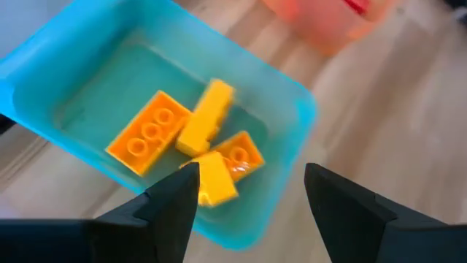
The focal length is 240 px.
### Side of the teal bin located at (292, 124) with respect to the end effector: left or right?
right

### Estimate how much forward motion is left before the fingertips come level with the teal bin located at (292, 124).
approximately 9.2 centimeters

